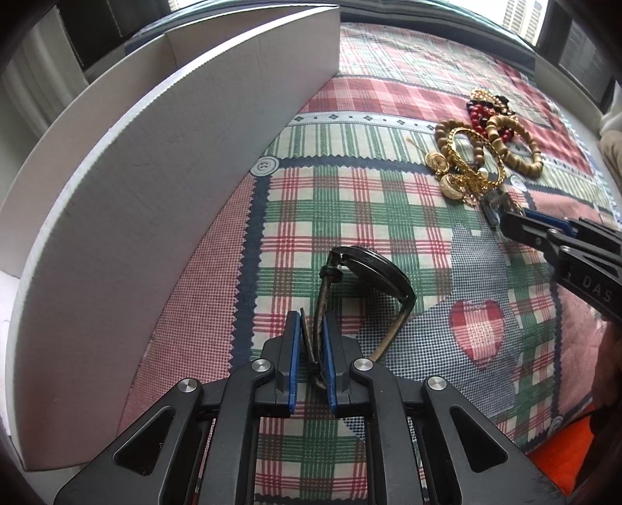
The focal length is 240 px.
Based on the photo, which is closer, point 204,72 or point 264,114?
point 204,72

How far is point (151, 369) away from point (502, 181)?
1.002 ft

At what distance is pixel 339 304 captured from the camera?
0.130 meters

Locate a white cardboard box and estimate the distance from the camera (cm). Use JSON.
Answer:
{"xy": [156, 187], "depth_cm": 9.7}

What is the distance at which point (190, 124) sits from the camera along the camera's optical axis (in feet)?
0.322

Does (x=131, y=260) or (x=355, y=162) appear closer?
(x=131, y=260)

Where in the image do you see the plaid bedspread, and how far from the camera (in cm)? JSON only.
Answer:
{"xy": [350, 194], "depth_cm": 15.8}

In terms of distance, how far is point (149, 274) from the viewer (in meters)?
0.113

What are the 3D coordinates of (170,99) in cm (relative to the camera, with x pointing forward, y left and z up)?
(7.8, 6.3, 7.2)

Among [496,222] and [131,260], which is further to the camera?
[496,222]

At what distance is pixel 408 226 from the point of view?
14.7 cm

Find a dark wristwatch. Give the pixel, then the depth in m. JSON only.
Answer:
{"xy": [366, 280], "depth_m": 0.122}

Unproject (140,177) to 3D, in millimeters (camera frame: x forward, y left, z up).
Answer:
(85, 76, 36)

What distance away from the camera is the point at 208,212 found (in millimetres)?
147

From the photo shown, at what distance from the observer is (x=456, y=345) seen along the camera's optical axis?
0.114 meters

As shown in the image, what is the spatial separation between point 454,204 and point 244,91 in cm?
16.6

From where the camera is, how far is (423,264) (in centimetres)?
13.6

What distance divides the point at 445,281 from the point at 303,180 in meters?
0.117

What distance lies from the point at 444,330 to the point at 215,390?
122 mm

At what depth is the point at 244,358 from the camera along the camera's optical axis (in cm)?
11.9
